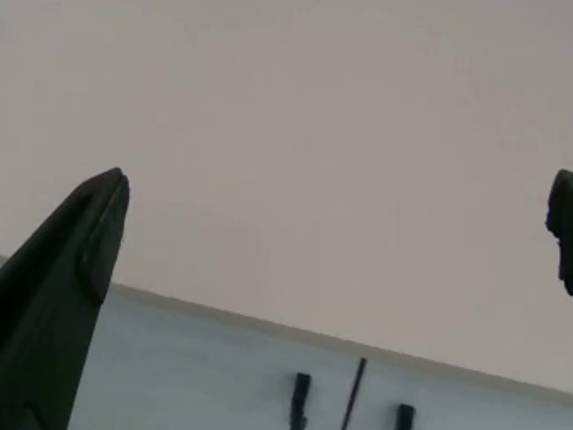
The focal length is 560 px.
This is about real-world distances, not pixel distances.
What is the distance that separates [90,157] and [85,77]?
0.353ft

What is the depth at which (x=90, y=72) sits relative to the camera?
1.665 feet

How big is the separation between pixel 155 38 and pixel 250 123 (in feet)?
0.527

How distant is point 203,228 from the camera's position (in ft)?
1.278

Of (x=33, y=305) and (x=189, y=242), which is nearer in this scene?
(x=33, y=305)

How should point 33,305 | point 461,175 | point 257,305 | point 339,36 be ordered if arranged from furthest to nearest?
point 339,36 > point 461,175 > point 257,305 > point 33,305

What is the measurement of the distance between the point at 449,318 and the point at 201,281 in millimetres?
159

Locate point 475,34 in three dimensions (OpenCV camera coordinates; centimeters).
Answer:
(20.1, -19.1, 58.2)

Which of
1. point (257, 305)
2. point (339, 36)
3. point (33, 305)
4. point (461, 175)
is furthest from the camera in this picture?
point (339, 36)

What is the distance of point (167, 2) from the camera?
59.8 cm

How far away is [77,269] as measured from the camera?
0.316 feet

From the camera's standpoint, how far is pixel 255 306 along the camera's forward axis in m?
0.351

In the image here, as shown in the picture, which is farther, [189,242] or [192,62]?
[192,62]

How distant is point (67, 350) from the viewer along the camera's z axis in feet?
0.304

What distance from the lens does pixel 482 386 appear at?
355 mm

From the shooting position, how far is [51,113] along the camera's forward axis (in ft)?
1.531

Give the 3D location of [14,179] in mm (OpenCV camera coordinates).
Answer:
(-198, -26, 415)

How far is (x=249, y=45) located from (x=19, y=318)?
0.495 metres

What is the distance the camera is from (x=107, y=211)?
0.360ft

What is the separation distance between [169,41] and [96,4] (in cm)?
11.5

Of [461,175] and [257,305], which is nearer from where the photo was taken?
[257,305]

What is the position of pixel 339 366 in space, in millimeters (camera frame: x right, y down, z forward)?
(37, 106, 392)
